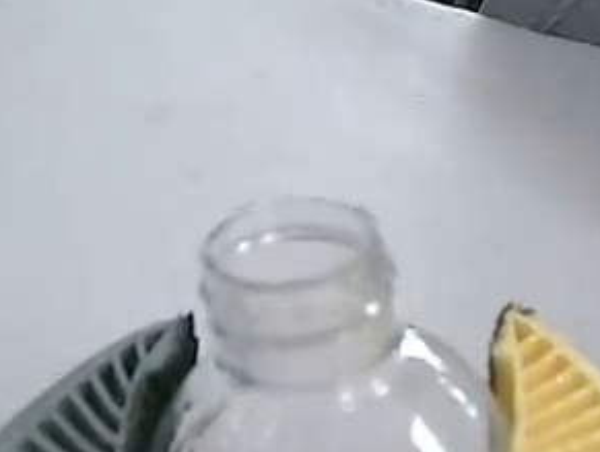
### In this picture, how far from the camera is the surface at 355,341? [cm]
11.0 centimetres

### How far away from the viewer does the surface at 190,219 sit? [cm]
35.2 centimetres

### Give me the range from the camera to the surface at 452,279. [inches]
13.1 inches

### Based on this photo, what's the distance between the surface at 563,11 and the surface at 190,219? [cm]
25.9 centimetres

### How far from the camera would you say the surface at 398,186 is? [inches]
14.5 inches

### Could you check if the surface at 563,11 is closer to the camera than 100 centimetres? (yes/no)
yes

